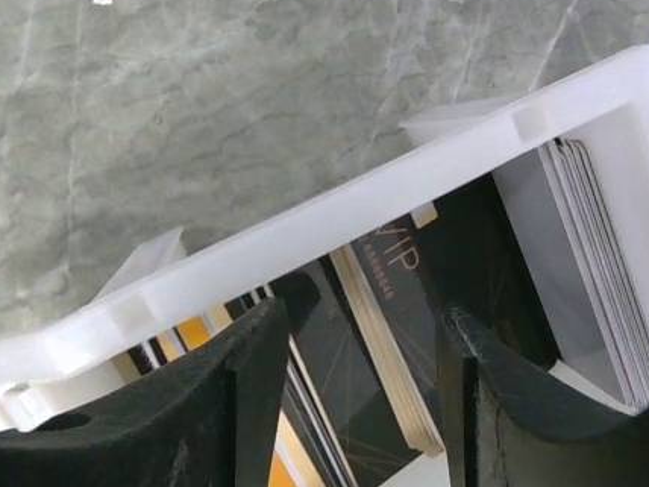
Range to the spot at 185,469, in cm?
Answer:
8.3 cm or so.
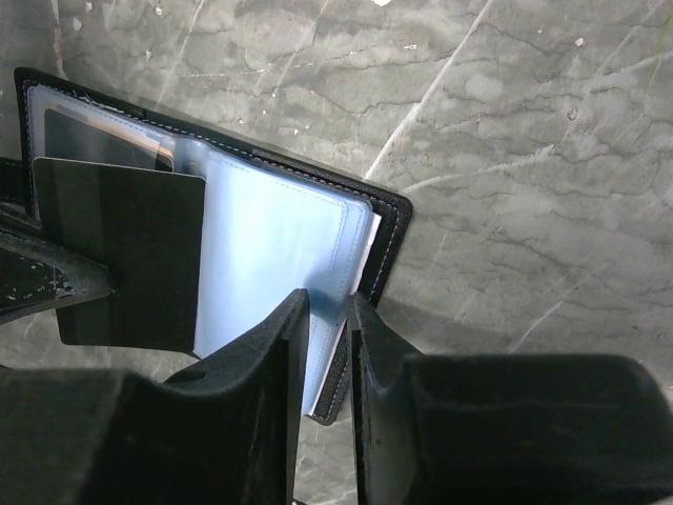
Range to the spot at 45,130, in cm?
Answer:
16.0 cm or so.
